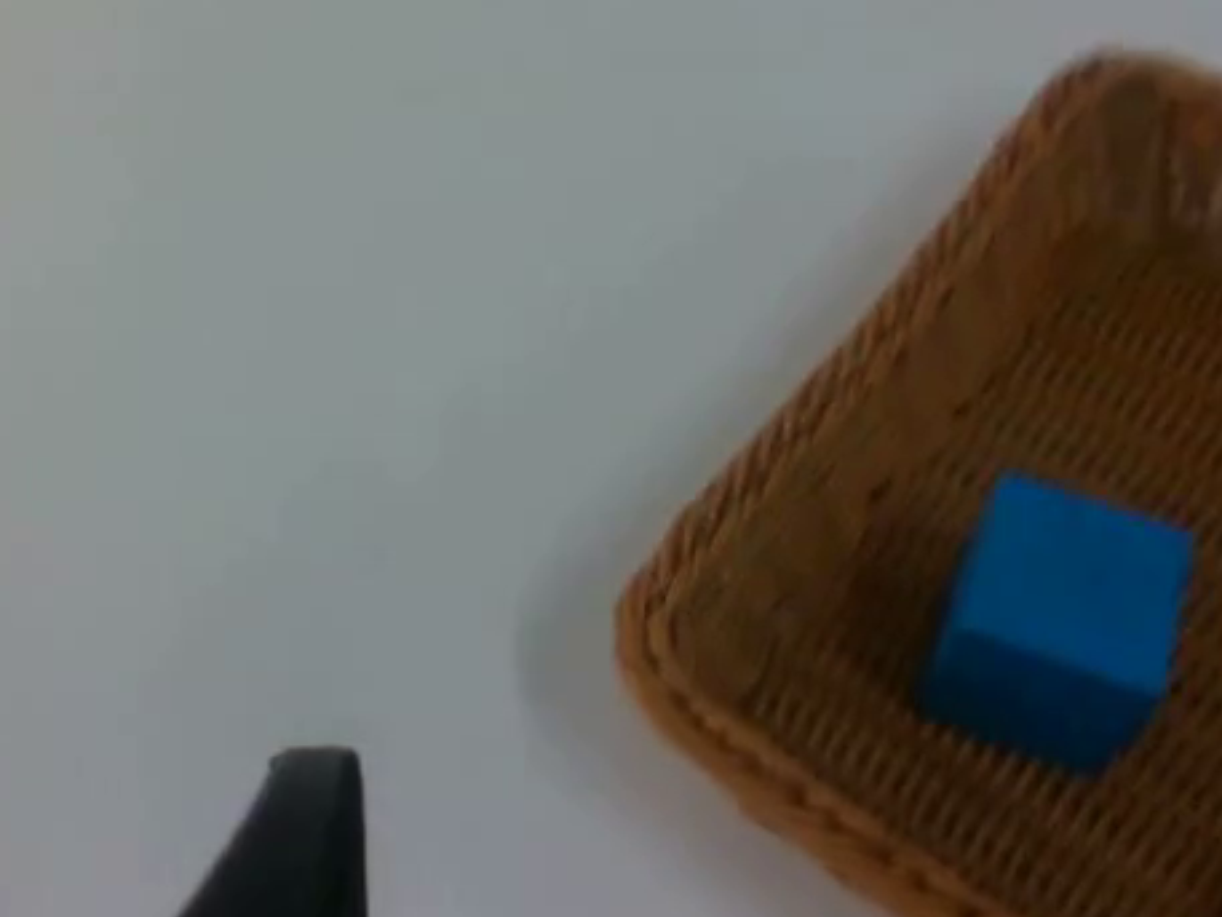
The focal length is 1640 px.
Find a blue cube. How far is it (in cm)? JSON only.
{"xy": [1060, 618], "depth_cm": 40.8}
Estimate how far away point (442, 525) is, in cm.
49.9
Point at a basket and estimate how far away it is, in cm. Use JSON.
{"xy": [717, 530], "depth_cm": 42.7}
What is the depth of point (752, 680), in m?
0.46
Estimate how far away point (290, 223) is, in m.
0.57
